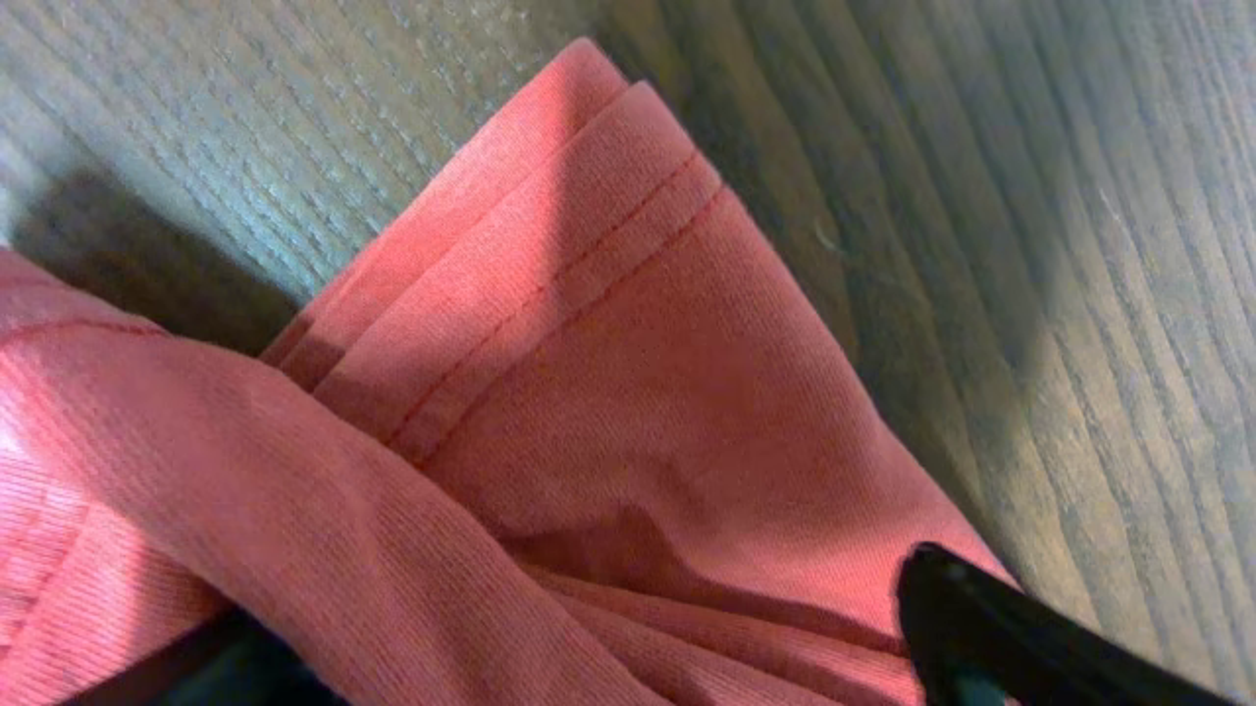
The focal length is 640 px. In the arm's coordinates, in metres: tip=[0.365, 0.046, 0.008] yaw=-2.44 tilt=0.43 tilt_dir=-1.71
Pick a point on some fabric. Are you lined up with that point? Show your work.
Fabric: pixel (552, 489)
Where the gripper would land: (599, 535)
Gap right in the picture: about -0.008 m
Gap up in the picture: about 0.009 m
Picture right, in the arm's axes = (cos(yaw), sin(yaw)) = (cos(-2.44), sin(-2.44)) = (-0.764, -0.645)
Picture up, in the arm's axes = (-sin(yaw), cos(yaw)) = (0.645, -0.764)
Move = gap right * picture right + gap up * picture up = -0.008 * (-0.764, -0.645) + 0.009 * (0.645, -0.764) = (0.012, -0.002) m
New position = tip + move = (0.365, 0.046) + (0.012, -0.002) = (0.377, 0.044) m
Distance to move = sqrt(0.012^2 + (-0.002)^2) = 0.012 m
Lined up (within 0.02 m)? 0.012 < 0.02, so yes
